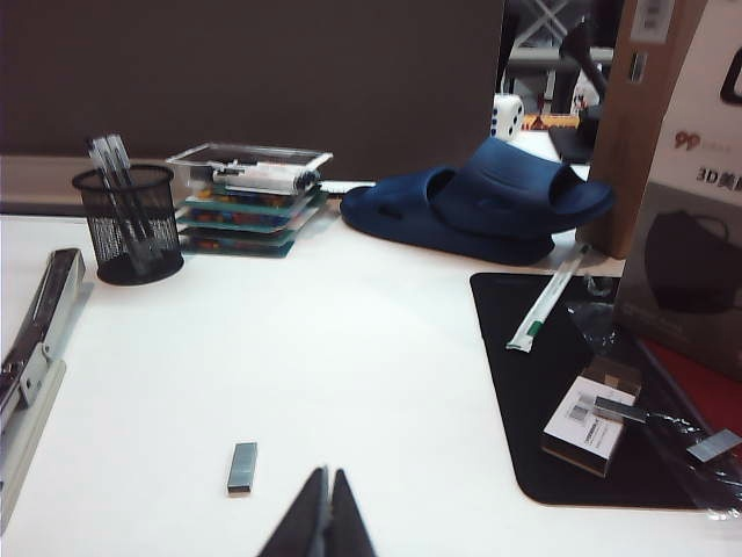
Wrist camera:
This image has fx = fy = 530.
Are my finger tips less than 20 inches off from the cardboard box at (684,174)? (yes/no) yes
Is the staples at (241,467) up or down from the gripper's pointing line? down
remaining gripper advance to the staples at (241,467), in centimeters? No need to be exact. 14 centimeters
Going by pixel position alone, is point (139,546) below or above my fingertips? below
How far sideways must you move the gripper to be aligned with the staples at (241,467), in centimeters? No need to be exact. left by 7 centimeters
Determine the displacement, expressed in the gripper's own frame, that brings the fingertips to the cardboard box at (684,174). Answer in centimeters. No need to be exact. right by 22 centimeters, down by 5 centimeters and forward by 30 centimeters
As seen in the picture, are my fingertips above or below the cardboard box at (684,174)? below
